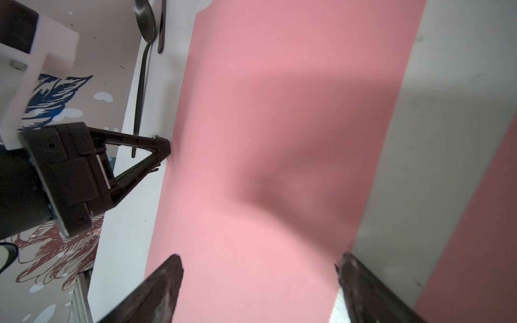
Input: how far is the dark spoon at column 145, row 20 off the gripper line vertically in the hand cam
Give it in mm. A rough figure will do. Answer in a sentence.
Output: In the eye-in-hand camera, the up/down gap between the gripper's aim and the dark spoon at column 145, row 20 is 135 mm up.
Input: How far to go forward till I'm level with the dark spoon at column 145, row 20, in mm? A rough figure will do. Answer in a sentence.
Output: The axial distance from the jaws to the dark spoon at column 145, row 20 is 229 mm.
Input: sideways move needed to align with the dark spoon at column 145, row 20, in mm? A rough figure will do. Answer in a sentence.
Output: The side offset from the fingertips to the dark spoon at column 145, row 20 works out to 154 mm to the left.
